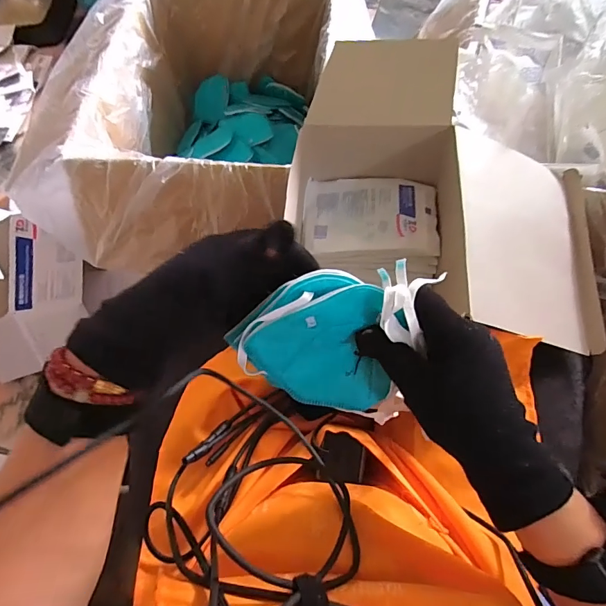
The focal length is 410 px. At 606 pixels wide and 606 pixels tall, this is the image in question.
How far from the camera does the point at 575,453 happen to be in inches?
17.05

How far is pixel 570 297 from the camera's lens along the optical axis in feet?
1.587

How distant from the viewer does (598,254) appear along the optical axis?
560 millimetres

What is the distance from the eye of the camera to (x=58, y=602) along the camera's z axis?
25.9cm

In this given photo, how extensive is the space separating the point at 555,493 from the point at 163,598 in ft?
0.808

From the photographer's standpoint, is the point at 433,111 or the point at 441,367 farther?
the point at 433,111

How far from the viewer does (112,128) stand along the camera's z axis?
75.3 centimetres

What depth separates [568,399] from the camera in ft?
1.463

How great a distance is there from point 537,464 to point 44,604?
315 millimetres

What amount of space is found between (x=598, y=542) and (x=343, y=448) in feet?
0.705

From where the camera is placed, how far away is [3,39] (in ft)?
5.236

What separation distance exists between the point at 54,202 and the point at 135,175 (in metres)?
0.175

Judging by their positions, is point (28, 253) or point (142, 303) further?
point (28, 253)

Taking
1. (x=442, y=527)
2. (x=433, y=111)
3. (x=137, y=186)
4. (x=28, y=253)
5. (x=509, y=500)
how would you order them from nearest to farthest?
(x=509, y=500), (x=442, y=527), (x=433, y=111), (x=137, y=186), (x=28, y=253)

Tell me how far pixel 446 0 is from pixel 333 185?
1.717 ft

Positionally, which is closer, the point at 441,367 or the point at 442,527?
the point at 441,367

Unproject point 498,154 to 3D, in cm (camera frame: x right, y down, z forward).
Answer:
(24.0, -18.1, 50.1)

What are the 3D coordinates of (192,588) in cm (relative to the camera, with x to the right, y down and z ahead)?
(-7.0, 18.2, 26.1)

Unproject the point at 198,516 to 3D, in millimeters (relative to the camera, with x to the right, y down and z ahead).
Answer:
(-99, 204, 389)

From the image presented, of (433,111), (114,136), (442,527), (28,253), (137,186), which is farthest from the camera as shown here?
(28,253)

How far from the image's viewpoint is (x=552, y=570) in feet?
0.829

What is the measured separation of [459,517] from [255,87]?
1.017m

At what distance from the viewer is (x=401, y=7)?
5.038 feet
